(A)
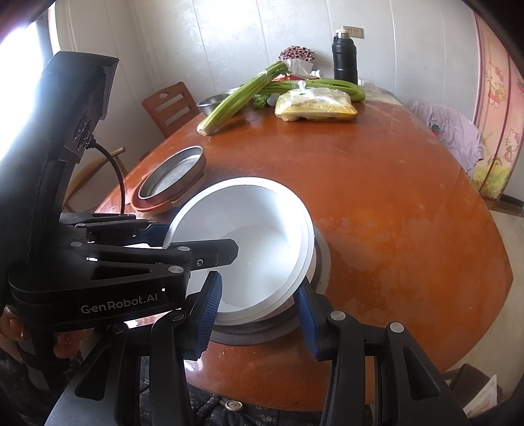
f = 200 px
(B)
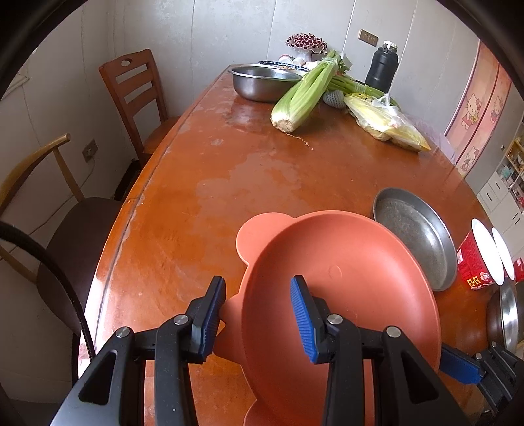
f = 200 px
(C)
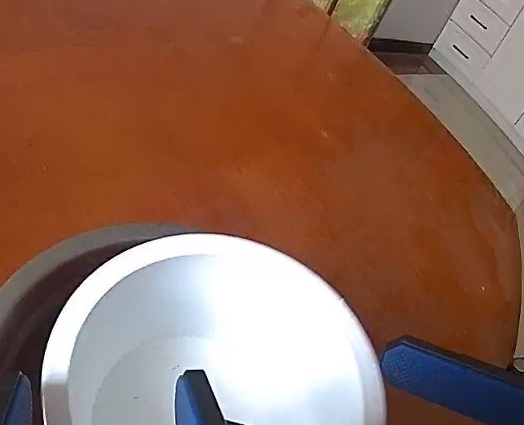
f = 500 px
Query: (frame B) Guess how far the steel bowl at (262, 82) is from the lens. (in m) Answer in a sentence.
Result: The camera is 0.313 m from the steel bowl at (262, 82).
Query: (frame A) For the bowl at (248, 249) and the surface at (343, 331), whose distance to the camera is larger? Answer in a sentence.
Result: It would be the bowl at (248, 249).
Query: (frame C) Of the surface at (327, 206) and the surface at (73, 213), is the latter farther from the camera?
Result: no
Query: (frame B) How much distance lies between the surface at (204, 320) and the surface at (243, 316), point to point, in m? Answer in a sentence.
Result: It's about 0.024 m.
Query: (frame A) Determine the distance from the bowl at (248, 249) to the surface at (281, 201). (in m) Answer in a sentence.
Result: It comes to 0.054 m.
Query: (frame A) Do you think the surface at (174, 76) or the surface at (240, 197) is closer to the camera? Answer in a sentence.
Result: The surface at (240, 197) is closer.
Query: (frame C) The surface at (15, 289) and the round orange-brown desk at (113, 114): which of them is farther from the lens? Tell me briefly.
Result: Probably the round orange-brown desk at (113, 114).
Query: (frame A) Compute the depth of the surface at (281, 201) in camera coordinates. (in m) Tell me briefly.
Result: 0.141 m.
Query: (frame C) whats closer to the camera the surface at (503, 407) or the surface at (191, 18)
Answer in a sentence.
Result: That's the surface at (503, 407).
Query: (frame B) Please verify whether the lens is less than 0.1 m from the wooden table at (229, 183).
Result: no
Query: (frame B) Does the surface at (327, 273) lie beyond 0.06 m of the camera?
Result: yes
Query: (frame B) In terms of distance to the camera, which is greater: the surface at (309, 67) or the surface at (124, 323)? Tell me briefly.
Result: Probably the surface at (309, 67).
